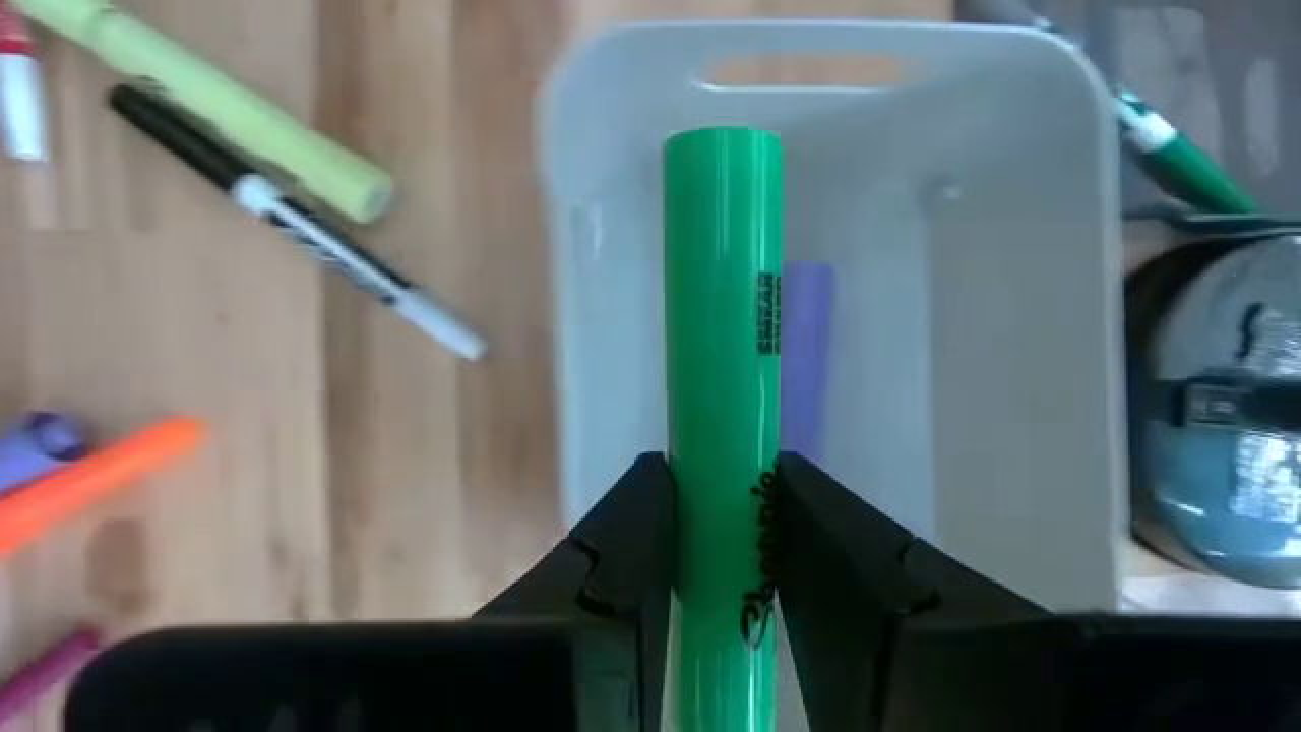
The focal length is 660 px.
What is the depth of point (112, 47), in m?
0.195
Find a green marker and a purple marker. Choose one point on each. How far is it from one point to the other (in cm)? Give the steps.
Green marker: pixel (720, 159), depth ≈ 9.1 cm
Purple marker: pixel (43, 444), depth ≈ 19.6 cm
Difference in the image plane ≈ 20.1 cm
Depth difference = 19.6 - 9.1 = 10.5 cm
Distance = √(difference in the image plane² + depth difference²) = √(20.1² + 10.5²) = 22.7 cm
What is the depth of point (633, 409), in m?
0.225
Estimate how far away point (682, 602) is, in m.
0.095
